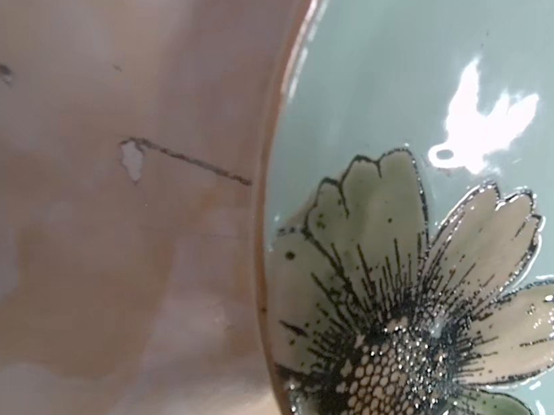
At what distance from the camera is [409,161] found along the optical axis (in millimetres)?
83

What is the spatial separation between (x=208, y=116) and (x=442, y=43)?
4.5cm

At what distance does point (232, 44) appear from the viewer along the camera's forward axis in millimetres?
86

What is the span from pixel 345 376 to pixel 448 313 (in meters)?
0.026

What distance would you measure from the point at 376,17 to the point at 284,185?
3.1 centimetres

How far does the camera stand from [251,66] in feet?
0.286

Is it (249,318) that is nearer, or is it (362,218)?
(362,218)

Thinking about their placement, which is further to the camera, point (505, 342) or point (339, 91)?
point (505, 342)

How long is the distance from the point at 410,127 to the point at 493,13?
0.024 metres

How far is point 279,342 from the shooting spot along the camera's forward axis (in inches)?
3.56

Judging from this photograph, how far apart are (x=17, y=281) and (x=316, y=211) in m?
0.056

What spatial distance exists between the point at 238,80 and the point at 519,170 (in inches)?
2.30

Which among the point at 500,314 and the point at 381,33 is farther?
the point at 500,314

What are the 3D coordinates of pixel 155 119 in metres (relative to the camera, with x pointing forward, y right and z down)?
(0.091, -0.020, -0.015)

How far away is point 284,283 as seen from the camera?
0.287ft

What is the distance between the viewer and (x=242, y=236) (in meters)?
0.100

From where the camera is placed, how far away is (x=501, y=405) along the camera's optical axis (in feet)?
0.355

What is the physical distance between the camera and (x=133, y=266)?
0.102 meters

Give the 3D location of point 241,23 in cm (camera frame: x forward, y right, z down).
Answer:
(8.5, -0.5, -3.0)

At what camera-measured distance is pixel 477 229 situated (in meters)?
0.090

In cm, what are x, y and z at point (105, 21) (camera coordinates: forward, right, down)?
(8.6, -2.6, -2.8)
